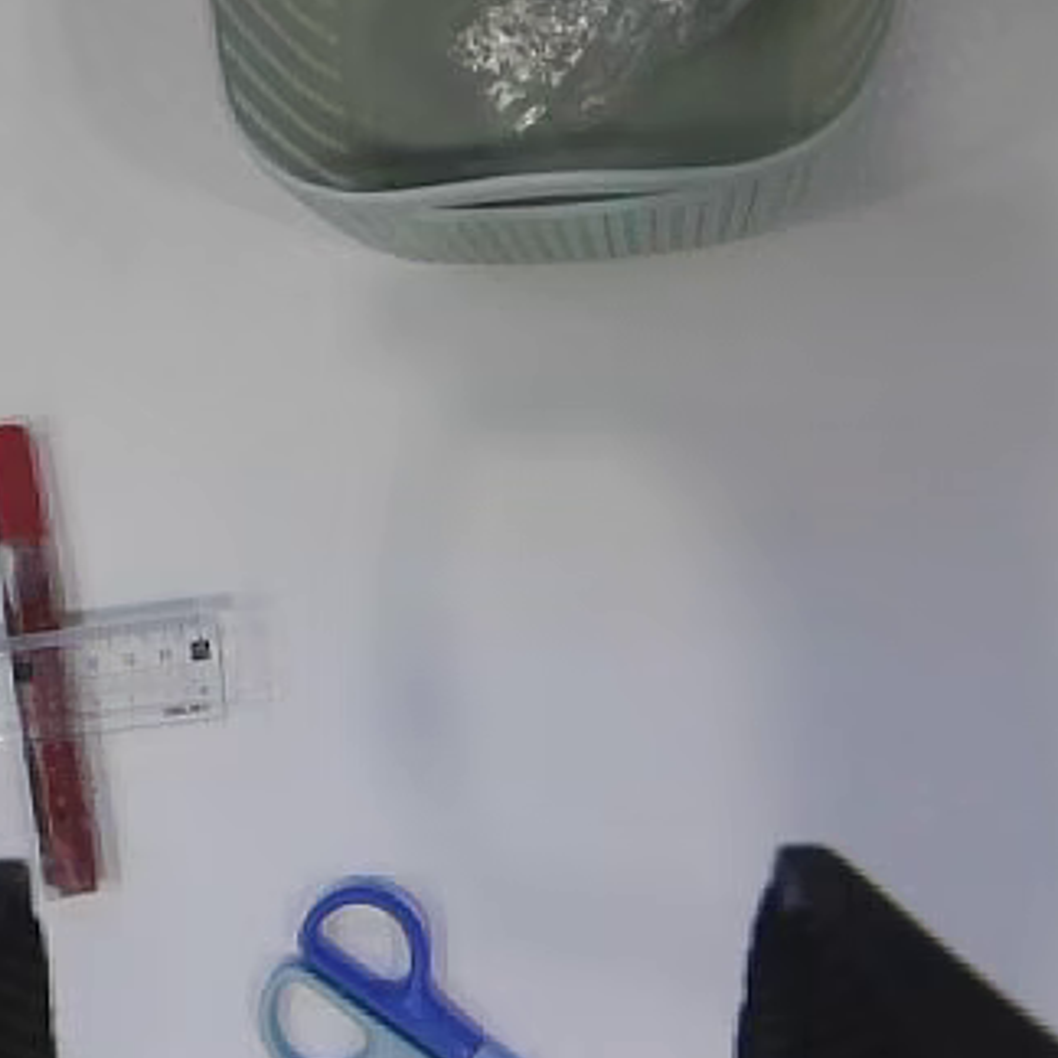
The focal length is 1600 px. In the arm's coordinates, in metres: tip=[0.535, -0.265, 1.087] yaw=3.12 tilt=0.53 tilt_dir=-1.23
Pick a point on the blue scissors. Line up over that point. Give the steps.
Blue scissors: at (429, 1046)
Spot straight below the gripper: (605, 734)
Gap right in the image: about -0.045 m
Gap up in the image: about -0.078 m
Image right, in the arm's axes = (cos(yaw), sin(yaw)) = (cos(3.12), sin(3.12)) = (-1.000, 0.022)
Image up, in the arm's axes = (-sin(yaw), cos(yaw)) = (-0.022, -1.000)
Move = gap right * image right + gap up * image up = -0.045 * (-1.000, 0.022) + (-0.078) * (-0.022, -1.000) = (0.047, 0.077) m
Goal = tip + move = (0.535, -0.265) + (0.047, 0.077) = (0.582, -0.188) m
Length of the move = sqrt(0.047^2 + 0.077^2) = 0.090 m
Already lined up (within 0.02 m)? 0.090 >= 0.02, so no
